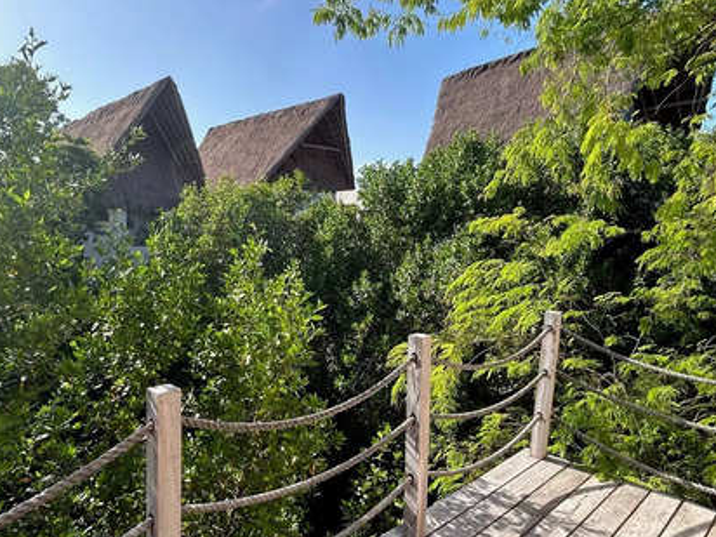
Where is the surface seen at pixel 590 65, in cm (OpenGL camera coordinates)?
(180, 161, -429)

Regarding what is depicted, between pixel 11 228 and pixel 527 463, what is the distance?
3612 millimetres

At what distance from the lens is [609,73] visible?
440 centimetres

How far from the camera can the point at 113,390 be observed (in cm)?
319

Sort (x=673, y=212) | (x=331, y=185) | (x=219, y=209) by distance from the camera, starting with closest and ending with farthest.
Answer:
(x=673, y=212) < (x=219, y=209) < (x=331, y=185)

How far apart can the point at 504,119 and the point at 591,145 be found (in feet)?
25.5

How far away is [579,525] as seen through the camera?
10.1 feet

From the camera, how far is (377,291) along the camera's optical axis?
882cm

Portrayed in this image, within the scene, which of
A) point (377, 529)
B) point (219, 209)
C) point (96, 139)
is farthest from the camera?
point (96, 139)

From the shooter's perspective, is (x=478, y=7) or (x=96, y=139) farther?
(x=96, y=139)

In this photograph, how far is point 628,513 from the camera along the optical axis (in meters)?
3.23

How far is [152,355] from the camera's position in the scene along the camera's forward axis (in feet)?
11.1

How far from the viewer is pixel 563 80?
4.56 m

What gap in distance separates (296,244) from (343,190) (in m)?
8.33

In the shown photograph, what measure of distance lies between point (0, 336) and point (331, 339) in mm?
6649

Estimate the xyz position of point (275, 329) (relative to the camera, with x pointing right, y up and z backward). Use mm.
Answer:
(-613, -436, -3687)

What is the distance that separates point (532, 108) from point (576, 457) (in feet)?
25.2

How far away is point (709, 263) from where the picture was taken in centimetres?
480

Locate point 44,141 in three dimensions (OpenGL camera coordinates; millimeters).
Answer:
(-1844, 743, -2841)

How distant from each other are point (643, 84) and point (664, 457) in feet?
10.5

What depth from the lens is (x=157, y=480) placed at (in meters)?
1.58

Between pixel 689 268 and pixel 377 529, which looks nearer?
pixel 689 268
